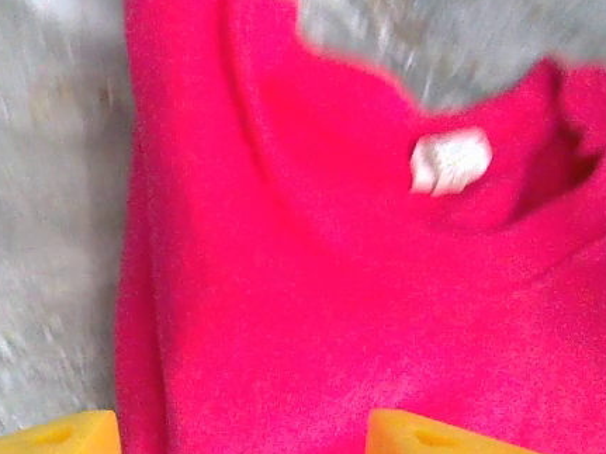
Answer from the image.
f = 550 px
Someone who gets it right says the small white label @ (x=450, y=162) is on which side of the gripper in the camera view, left or right?
Answer: Right
Is the small white label @ (x=450, y=162) farther from the left or right edge of the photo?
Answer: Left
